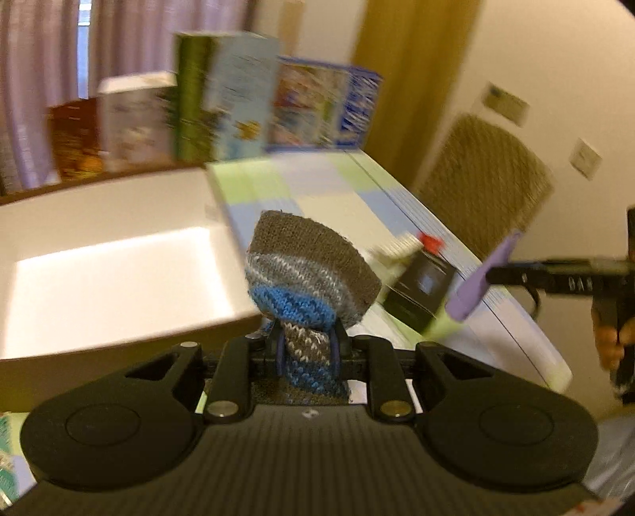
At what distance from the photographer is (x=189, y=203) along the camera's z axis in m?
0.40

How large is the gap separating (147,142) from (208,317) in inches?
14.73

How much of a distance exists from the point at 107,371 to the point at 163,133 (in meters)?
0.46

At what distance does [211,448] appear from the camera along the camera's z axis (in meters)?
0.05

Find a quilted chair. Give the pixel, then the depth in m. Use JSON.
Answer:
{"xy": [484, 182], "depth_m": 0.869}

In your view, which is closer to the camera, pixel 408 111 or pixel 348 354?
pixel 348 354

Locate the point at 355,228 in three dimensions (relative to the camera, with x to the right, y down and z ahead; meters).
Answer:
(0.081, -0.041, 0.527)

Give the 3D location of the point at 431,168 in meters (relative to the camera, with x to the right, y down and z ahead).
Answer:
(0.467, -0.318, 1.041)

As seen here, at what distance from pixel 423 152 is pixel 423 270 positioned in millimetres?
870

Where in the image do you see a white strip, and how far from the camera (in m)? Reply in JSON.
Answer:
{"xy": [397, 248], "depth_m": 0.444}

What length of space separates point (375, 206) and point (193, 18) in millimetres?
1247

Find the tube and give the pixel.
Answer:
(482, 278)

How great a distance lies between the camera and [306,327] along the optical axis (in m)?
0.11

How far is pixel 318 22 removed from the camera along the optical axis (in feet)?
2.43

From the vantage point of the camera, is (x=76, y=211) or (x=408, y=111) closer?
(x=76, y=211)

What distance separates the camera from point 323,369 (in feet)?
0.36

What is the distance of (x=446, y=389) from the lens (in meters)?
0.06

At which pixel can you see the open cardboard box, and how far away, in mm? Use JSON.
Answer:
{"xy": [119, 278], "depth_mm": 337}

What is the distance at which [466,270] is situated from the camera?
0.51 m

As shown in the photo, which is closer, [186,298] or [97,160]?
[186,298]

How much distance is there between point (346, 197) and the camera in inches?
23.50
